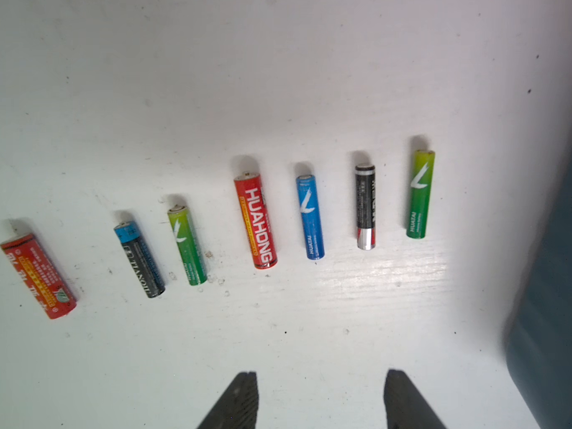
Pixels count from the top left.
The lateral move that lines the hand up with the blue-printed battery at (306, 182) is 0.01 m to the left.
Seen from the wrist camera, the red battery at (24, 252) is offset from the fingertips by 0.16 m to the left.
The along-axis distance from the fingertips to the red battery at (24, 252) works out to 0.07 m.
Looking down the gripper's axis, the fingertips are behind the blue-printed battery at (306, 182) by 0.07 m.
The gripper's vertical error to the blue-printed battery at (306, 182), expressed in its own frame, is 0.04 m up.
